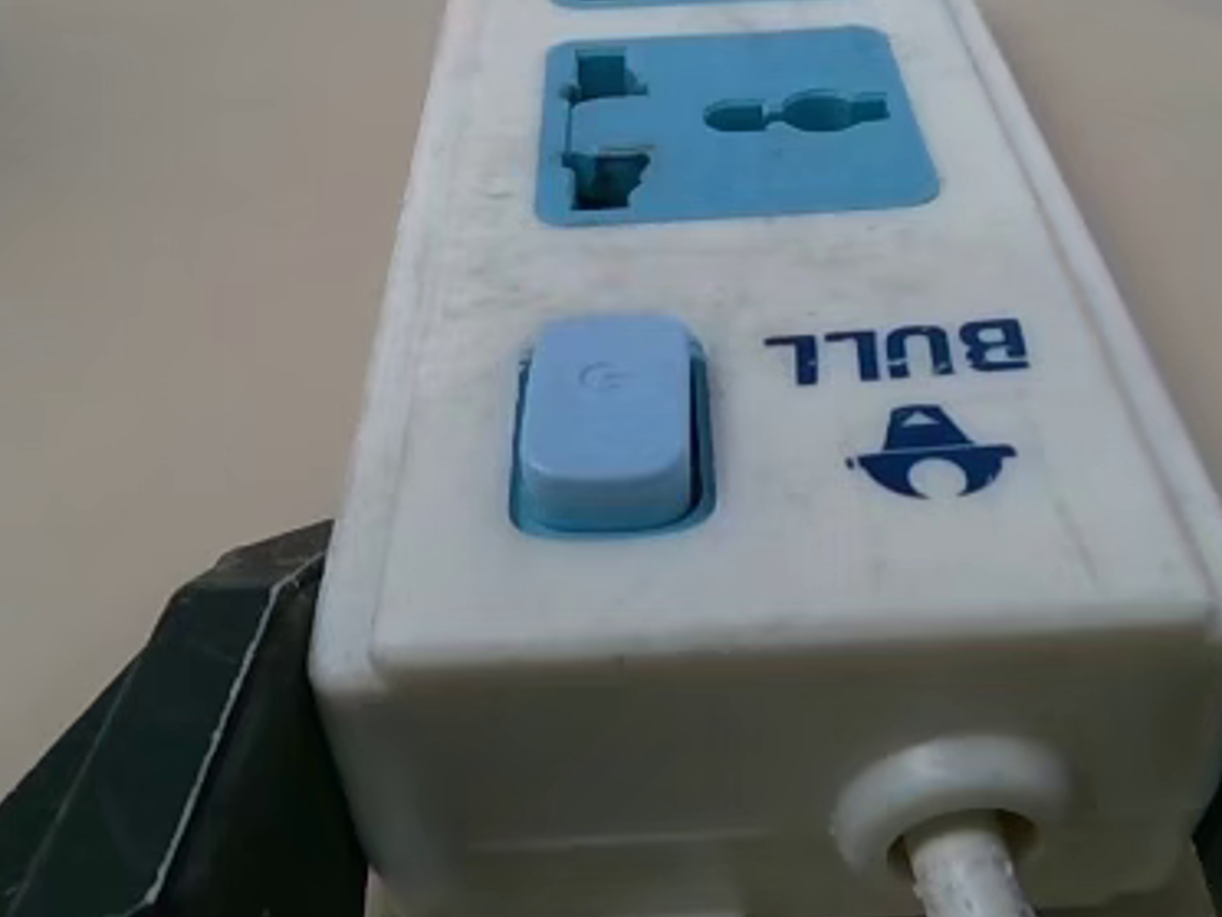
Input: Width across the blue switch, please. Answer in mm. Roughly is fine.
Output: roughly 11mm
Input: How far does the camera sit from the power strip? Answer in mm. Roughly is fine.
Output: roughly 78mm
